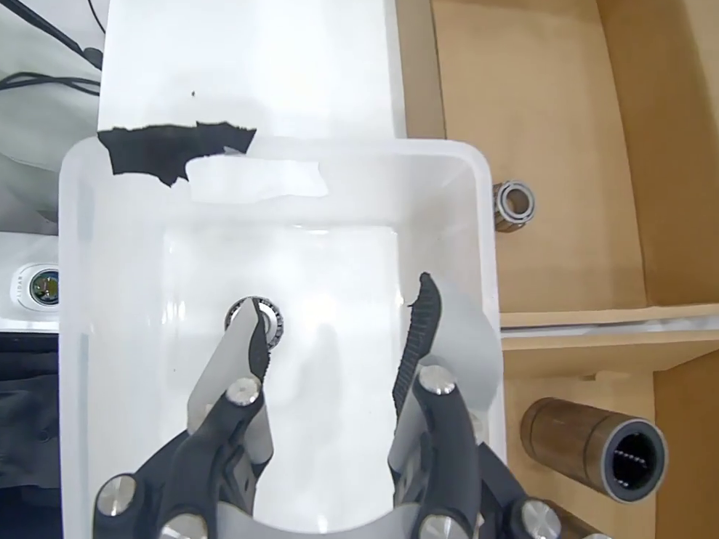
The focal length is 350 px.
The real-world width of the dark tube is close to 4.7 centimeters.
